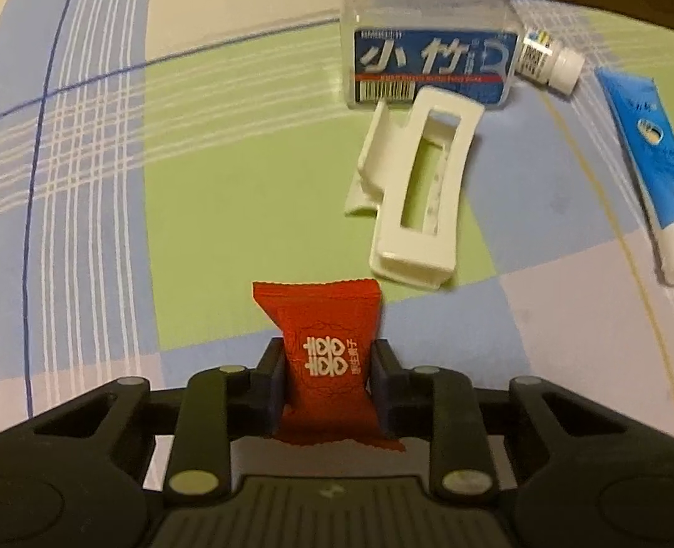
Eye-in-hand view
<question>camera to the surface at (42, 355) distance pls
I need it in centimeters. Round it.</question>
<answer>Depth: 19 cm.</answer>
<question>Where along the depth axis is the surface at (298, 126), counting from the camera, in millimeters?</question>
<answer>Roughly 225 mm.</answer>
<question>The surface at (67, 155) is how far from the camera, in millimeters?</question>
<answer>I'd say 225 mm.</answer>
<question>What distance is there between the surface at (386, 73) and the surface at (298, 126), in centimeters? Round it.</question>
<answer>Around 5 cm.</answer>
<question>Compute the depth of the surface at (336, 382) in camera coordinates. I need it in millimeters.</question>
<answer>143 mm from the camera.</answer>
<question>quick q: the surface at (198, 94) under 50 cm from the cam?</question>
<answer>yes</answer>
